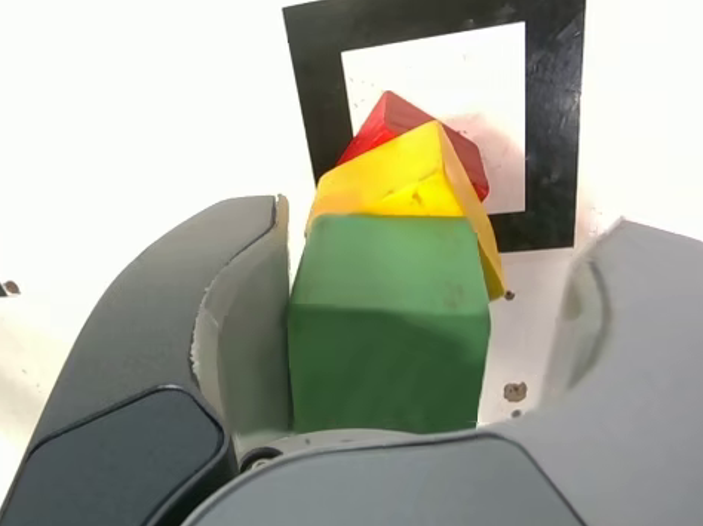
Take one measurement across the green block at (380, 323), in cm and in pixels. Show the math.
Physical span ≈ 3.8 cm
Edge pixels: (288, 323), (488, 323)
Span in pixels = 488 − 288 = 200 px
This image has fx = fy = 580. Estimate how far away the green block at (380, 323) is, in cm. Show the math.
Distance = focal length × physical span ÷ span in pixels = 580 × 3.8 ÷ 200 = 11.0 cm
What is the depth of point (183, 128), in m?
0.230
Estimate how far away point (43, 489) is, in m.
0.064
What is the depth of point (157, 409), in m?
0.071
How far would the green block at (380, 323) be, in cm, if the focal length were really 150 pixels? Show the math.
Distance = focal length × physical span ÷ span in pixels = 150 × 3.8 ÷ 200 = 2.9 cm
